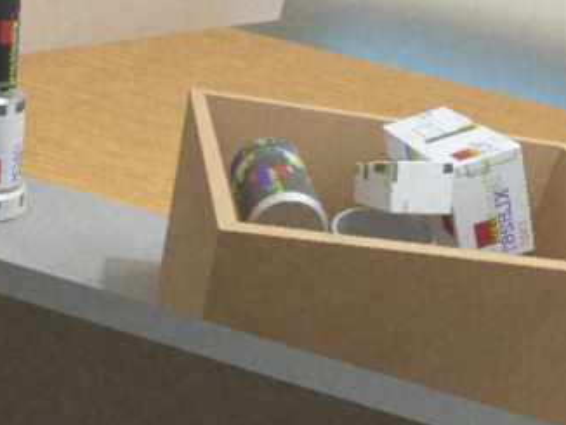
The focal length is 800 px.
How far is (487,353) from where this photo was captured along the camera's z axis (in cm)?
58.0

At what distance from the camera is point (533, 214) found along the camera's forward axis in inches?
34.57

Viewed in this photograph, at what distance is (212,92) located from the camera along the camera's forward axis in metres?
0.766

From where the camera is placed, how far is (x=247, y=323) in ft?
1.757

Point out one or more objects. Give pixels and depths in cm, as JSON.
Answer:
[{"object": "box", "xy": [405, 186], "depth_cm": 58.8}]

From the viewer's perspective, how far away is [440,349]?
57.2 cm

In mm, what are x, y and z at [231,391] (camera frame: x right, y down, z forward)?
(-17, 57, 252)

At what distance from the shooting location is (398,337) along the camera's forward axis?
56.1cm

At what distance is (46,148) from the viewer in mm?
2855

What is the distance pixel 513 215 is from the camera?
25.56 inches
